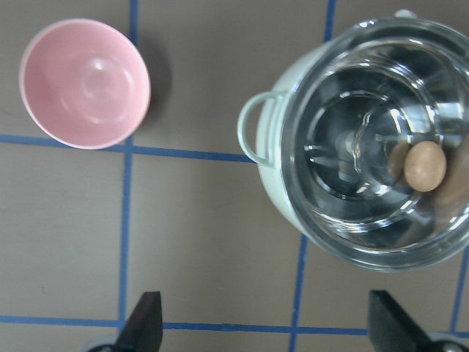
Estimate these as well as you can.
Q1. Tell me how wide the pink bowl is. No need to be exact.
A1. Around 13 centimeters.

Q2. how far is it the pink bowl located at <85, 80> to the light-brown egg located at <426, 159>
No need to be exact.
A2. Around 41 centimeters.

